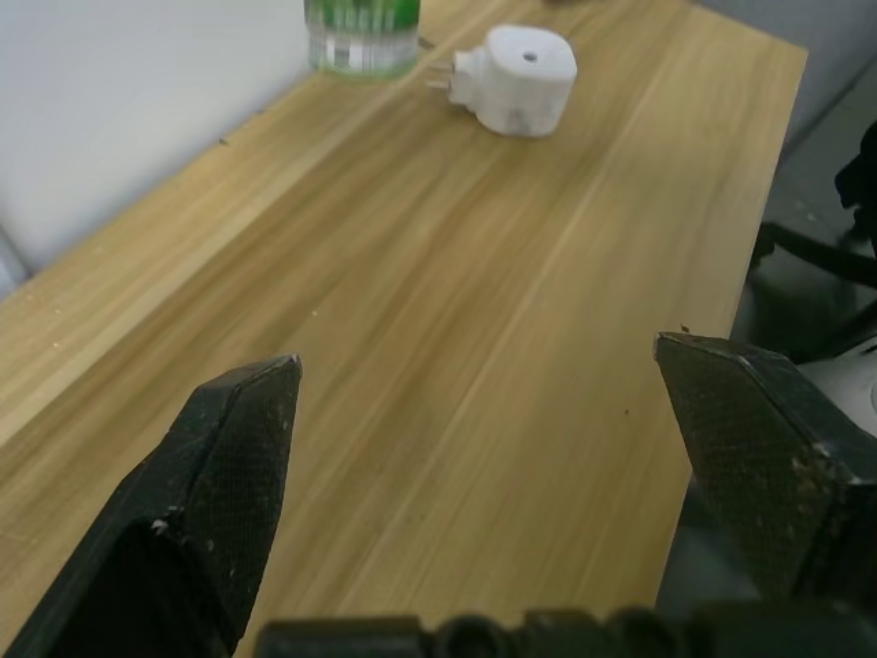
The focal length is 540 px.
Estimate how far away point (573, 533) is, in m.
0.23
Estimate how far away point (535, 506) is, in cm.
23.3
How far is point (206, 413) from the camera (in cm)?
7.4
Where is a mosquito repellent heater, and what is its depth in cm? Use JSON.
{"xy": [517, 80], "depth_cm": 33.0}
